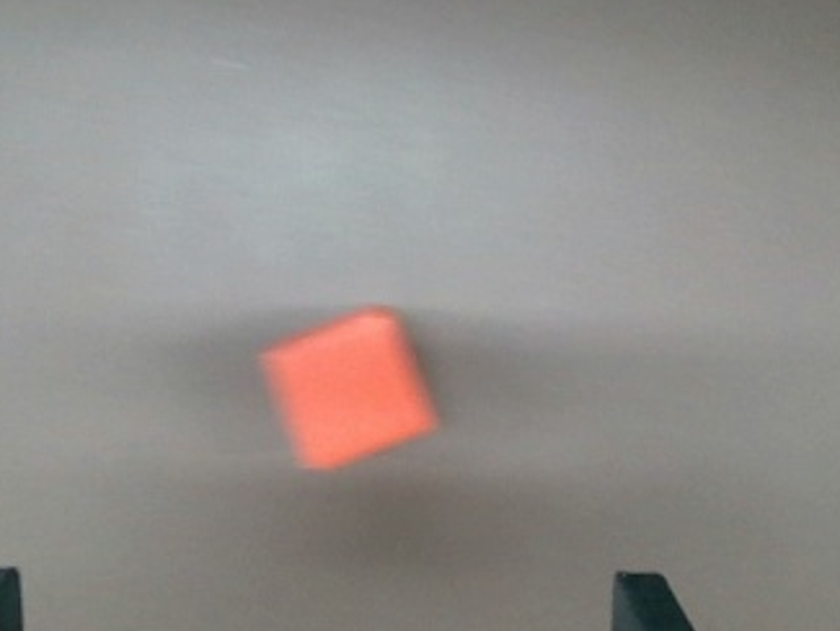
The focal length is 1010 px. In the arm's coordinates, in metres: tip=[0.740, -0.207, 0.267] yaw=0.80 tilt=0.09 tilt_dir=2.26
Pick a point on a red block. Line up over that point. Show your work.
Red block: at (350, 391)
Spot straight below the gripper: (353, 370)
Gap right in the picture ≈ -0.001 m
Gap up in the picture ≈ -0.009 m
Picture right, in the arm's axes = (cos(yaw), sin(yaw)) = (cos(0.80), sin(0.80)) = (0.697, 0.717)
Picture up, in the arm's axes = (-sin(yaw), cos(yaw)) = (-0.717, 0.697)
Move = gap right · picture right + gap up · picture up = -0.001 · (0.697, 0.717) + (-0.009) · (-0.717, 0.697) = (0.006, -0.007) m
New position = tip + move = (0.740, -0.207) + (0.006, -0.007) = (0.746, -0.214) m
Distance to move = √(0.006² + (-0.007)²) = 0.009 m
Lined up before moving (within 0.02 m)? 0.009 < 0.02, so yes
